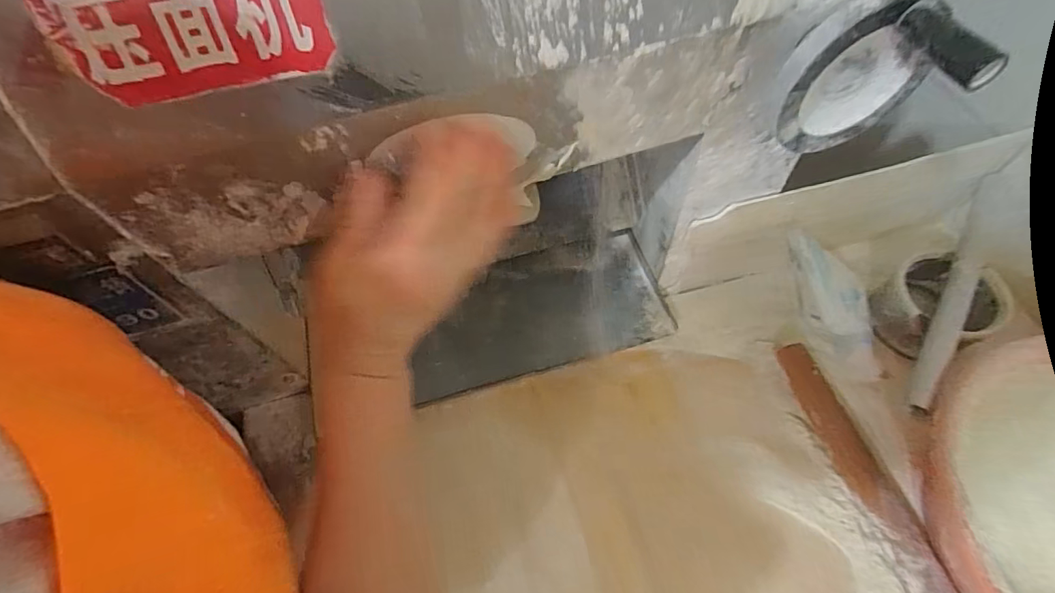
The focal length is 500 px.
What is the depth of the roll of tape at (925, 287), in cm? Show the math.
Opposite edges: (872, 324), (1006, 285)
True span ≈ 13.4 cm
Apparent span = √((1006 - 872)² + (324 - 285)²) = 140 px
Distance from the camera = focal length × true span / apparent span = 500 × 13.4 / 140 = 47.9 cm
